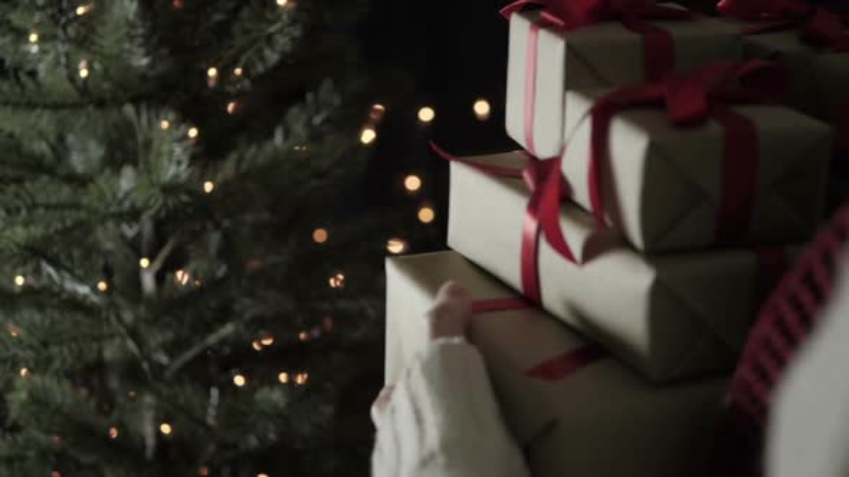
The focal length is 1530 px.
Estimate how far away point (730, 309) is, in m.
1.271
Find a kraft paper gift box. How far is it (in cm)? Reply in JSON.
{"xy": [612, 279], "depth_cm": 129.0}
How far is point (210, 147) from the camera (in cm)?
166.2
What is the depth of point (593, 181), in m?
1.299
